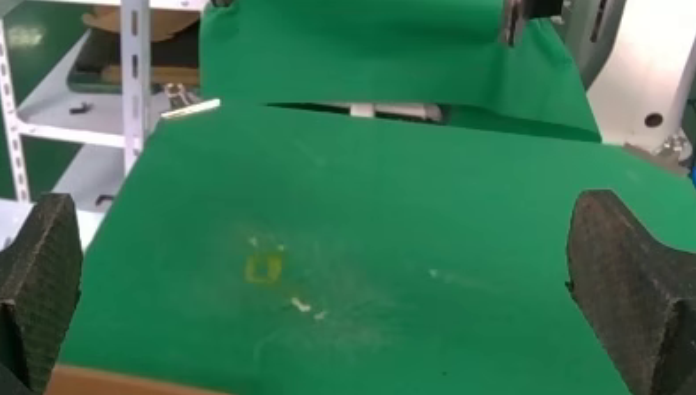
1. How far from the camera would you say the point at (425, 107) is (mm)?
about 1439 mm
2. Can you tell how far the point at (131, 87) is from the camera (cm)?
about 83.9 cm
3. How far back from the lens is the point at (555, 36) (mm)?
about 1367 mm
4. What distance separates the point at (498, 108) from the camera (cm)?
about 140.4 cm
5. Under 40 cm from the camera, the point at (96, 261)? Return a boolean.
false
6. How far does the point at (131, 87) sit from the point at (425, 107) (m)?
about 0.713 m
